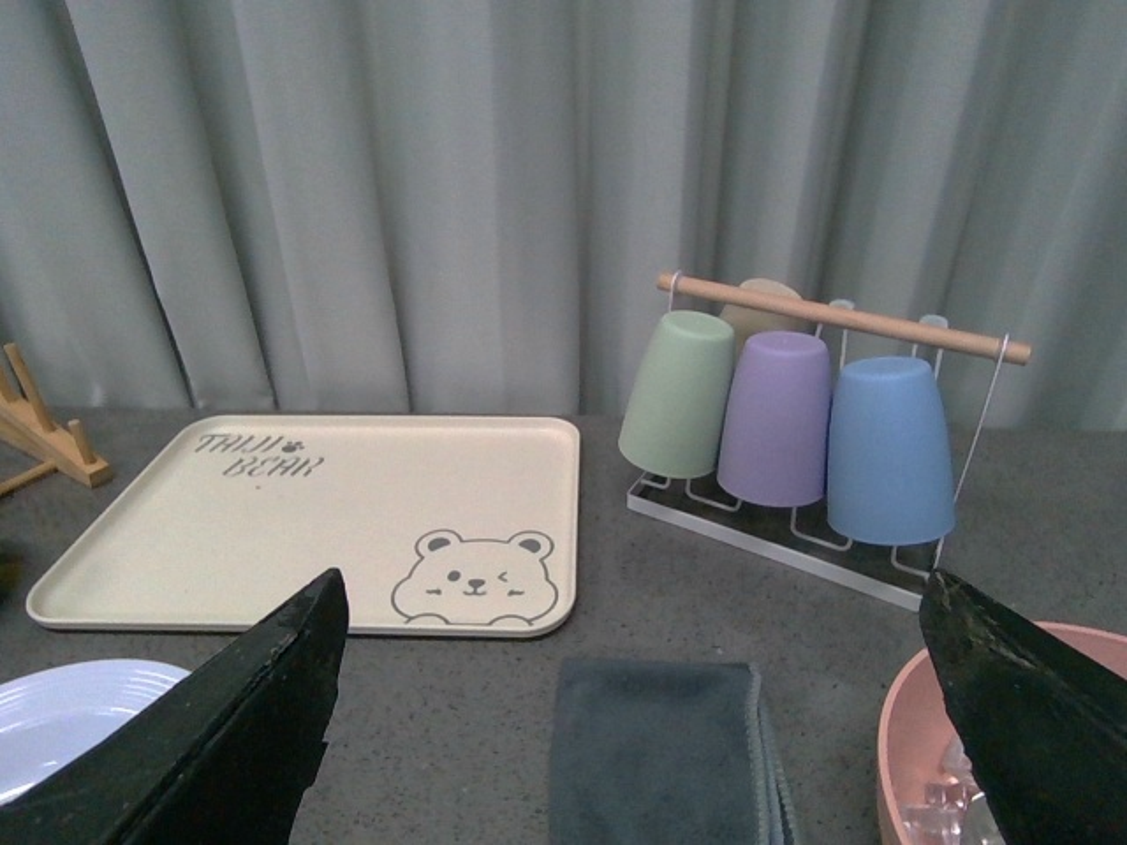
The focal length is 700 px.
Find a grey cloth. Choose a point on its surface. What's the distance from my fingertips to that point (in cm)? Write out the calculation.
Where the fingertips would meet: at (619, 589), depth ~ 10.0 cm
Grey cloth: at (661, 749), depth ~ 37.4 cm
Ahead = object depth - fingertip depth = 37.4 - 10.0 = 27.4 cm
Right of the fingertips ~ 4.4 cm
Down from the fingertips ~ 14.8 cm
Total distance = sqrt(ahead**2 + right**2 + down**2) = sqrt(27.4**2 + 4.4**2 + 14.8**2) = 31.5 cm
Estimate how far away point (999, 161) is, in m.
0.61
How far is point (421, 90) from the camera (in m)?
0.56
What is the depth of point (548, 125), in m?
0.58
